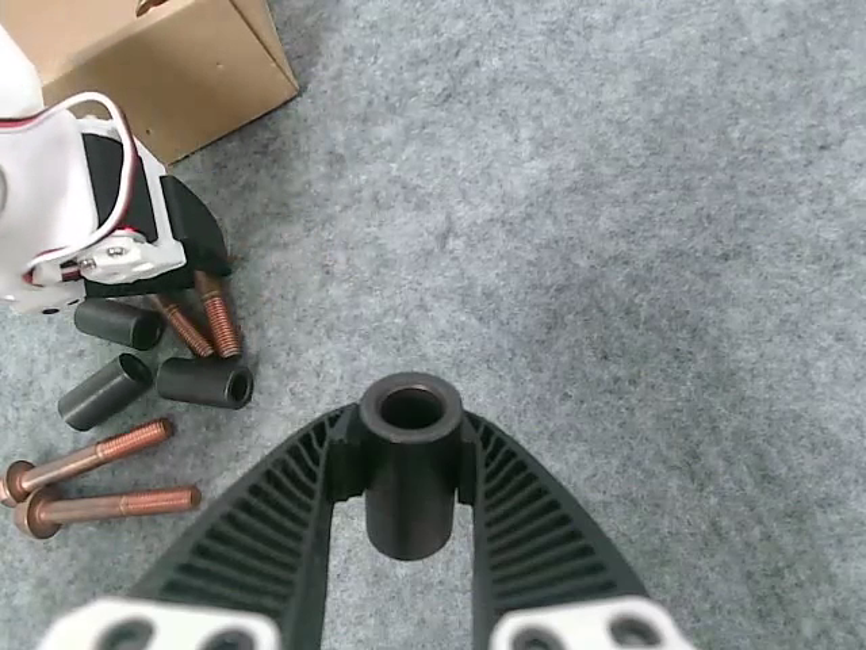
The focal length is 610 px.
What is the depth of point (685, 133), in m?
0.241
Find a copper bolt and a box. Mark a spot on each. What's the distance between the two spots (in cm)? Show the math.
Copper bolt: pixel (43, 513), depth ≈ 24.5 cm
Box: pixel (194, 68), depth ≈ 25.6 cm
Gap across the image ≈ 19.1 cm
Depth gap = 25.6 - 24.5 = 1.1 cm
Distance = √(gap across the image² + depth gap²) = √(19.1² + 1.1²) = 19.1 cm
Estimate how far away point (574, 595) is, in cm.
8.2
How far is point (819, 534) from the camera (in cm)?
19.2
